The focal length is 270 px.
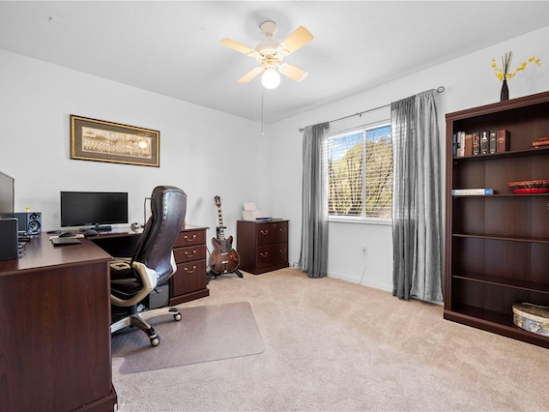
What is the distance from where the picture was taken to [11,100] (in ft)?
8.28

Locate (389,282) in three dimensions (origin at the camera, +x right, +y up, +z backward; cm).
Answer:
(140, -94, -326)

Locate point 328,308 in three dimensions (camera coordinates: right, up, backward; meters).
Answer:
(0.55, -1.04, -2.72)

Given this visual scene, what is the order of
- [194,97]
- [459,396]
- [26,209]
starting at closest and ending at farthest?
[459,396] < [26,209] < [194,97]

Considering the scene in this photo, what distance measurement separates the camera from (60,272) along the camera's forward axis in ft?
3.96

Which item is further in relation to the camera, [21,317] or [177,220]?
[177,220]

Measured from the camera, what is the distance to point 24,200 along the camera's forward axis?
261cm

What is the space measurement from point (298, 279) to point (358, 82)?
2660 millimetres

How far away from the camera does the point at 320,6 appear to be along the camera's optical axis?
1.94 m

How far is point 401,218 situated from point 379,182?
1.93 ft

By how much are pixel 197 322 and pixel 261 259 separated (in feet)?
5.65

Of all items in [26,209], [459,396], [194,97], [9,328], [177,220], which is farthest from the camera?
[194,97]

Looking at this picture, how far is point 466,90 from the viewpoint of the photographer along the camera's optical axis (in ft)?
8.67

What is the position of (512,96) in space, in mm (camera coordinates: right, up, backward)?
(2126, 980, -2387)

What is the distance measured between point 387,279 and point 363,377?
1.86 meters

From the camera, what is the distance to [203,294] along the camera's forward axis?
3037mm

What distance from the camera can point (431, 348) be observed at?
1954mm

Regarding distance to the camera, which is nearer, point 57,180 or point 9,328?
point 9,328

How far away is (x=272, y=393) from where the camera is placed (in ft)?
4.89

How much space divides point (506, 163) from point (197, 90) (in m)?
3.41

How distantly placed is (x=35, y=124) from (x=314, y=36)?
2.85 m

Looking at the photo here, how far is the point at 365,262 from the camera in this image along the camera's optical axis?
349 centimetres
